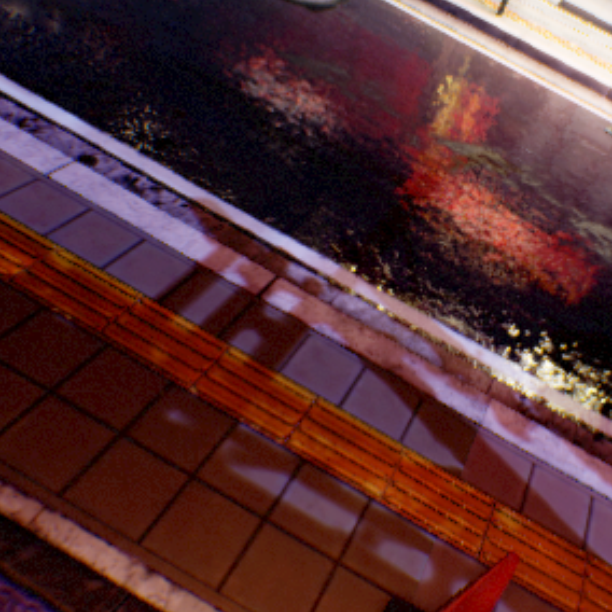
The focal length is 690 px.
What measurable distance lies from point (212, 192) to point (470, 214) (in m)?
2.06

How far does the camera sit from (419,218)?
5.22 m

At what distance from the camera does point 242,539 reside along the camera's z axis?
117 inches

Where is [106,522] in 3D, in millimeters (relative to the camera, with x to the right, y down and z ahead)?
(-697, 779, 2919)

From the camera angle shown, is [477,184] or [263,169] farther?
[477,184]

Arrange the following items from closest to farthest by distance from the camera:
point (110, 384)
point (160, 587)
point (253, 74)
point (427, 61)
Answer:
point (160, 587)
point (110, 384)
point (253, 74)
point (427, 61)

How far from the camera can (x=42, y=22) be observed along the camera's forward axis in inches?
225

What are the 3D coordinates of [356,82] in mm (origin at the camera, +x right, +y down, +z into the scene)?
(499, -2182, 6548)

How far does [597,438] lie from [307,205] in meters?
2.50

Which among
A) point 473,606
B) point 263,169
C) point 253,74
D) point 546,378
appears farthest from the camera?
point 253,74

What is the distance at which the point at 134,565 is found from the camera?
283 cm

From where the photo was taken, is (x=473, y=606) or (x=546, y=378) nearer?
(x=473, y=606)

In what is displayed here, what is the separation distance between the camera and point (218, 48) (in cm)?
623

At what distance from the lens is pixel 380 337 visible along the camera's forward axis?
393cm

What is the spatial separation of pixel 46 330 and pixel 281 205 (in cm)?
190

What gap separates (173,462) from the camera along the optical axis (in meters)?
3.14

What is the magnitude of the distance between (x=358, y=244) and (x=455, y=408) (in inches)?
60.5

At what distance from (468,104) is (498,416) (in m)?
4.29

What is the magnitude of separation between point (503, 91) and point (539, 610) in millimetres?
5994

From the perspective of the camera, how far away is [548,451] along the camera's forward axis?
12.0 feet

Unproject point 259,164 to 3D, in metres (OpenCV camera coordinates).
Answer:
(-0.31, -1.06, 5.16)

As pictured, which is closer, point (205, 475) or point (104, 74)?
point (205, 475)

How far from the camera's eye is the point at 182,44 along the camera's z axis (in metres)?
6.10
